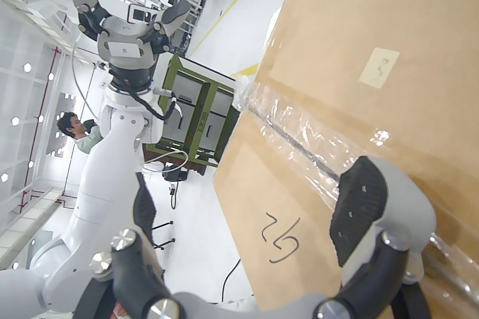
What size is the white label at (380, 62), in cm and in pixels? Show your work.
Physical size ~ 2.0 cm
Opposite edges: (369, 85), (388, 49)
Size in pixels = sqrt((388 - 369)**2 + (85 - 49)**2) = 41 px
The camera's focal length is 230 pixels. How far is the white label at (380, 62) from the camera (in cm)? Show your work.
Depth = focal length * physical size / size in pixels = 230 * 2.0 / 41 = 11.2 cm
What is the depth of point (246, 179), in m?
0.225
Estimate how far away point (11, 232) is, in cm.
455.0
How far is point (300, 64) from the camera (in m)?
0.178
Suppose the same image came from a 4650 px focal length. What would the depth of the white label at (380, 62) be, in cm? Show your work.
Depth = focal length * physical size / size in pixels = 4650 * 2.0 / 41 = 226.8 cm
